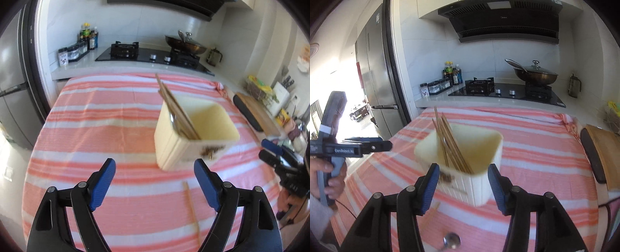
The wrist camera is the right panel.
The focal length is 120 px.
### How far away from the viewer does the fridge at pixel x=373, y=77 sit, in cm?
82.7 centimetres

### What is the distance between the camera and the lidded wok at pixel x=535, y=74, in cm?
51.7 centimetres

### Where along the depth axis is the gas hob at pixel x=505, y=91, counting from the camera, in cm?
71.6 centimetres

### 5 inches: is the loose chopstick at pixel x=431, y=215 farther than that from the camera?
yes

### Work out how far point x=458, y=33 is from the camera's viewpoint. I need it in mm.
769 millimetres

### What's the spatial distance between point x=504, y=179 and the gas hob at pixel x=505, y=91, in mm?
748 millimetres

